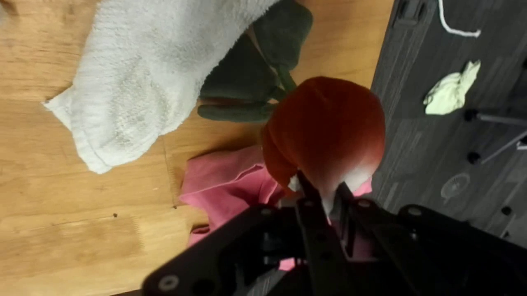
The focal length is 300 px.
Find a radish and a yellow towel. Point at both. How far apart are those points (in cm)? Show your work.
Radish: pixel (329, 123), depth ≈ 15.3 cm
Yellow towel: pixel (450, 93), depth ≈ 134.3 cm
Gap across the image ≈ 82.8 cm
Depth gap = 134.3 - 15.3 = 119.0 cm
Distance = √(gap across the image² + depth gap²) = √(82.8² + 119.0²) = 145.0 cm
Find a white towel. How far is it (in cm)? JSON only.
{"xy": [140, 82], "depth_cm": 24.7}
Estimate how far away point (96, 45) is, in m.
0.215
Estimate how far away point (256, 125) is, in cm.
32.9
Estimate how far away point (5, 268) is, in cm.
34.0
